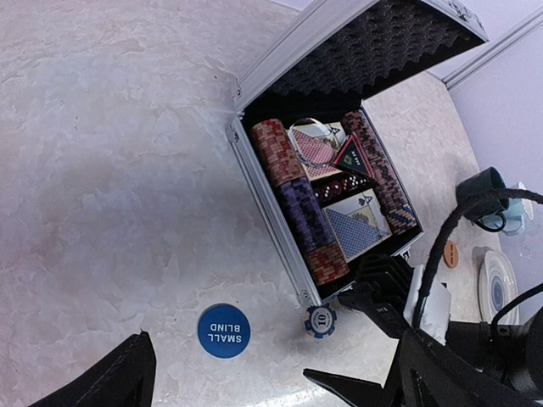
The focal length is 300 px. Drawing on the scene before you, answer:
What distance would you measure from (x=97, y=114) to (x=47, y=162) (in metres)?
0.072

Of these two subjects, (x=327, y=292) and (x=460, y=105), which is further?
(x=460, y=105)

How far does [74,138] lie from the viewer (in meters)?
0.242

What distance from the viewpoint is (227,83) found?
34.7 cm

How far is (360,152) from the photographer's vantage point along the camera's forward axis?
0.362m

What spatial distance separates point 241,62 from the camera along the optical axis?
1.216 feet

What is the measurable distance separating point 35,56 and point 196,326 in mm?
347

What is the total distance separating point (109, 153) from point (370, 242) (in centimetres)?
29.2

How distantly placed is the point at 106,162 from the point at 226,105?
15.3 cm

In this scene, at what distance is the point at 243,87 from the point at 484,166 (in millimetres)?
724

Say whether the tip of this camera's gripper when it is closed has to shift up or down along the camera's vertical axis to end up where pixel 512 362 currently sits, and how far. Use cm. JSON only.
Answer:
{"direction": "down", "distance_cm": 5.5}

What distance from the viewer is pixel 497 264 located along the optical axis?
0.501 metres

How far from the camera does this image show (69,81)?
25.4 cm

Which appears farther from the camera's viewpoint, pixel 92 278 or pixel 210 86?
pixel 210 86

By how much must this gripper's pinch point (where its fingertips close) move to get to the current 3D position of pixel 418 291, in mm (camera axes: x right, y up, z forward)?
(75, 5, 45)

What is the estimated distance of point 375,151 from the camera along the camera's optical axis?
1.189 ft

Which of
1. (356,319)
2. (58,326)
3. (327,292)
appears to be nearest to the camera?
(58,326)

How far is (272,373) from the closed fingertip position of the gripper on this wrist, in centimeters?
19.5

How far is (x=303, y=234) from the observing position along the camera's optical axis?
0.280 metres

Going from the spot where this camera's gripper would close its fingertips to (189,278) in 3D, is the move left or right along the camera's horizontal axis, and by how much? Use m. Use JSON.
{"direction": "left", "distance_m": 0.075}

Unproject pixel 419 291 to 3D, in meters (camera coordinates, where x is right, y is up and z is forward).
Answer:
(0.076, -0.045, 0.138)

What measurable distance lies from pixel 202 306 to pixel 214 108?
213 mm

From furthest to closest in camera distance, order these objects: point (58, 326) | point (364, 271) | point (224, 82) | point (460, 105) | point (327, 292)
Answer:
1. point (460, 105)
2. point (224, 82)
3. point (327, 292)
4. point (58, 326)
5. point (364, 271)

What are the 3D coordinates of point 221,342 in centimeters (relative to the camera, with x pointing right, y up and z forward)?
(-4.5, -12.2, 24.3)

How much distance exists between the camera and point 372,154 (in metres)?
0.363

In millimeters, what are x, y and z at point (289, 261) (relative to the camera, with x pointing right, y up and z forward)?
(17, -56, 289)
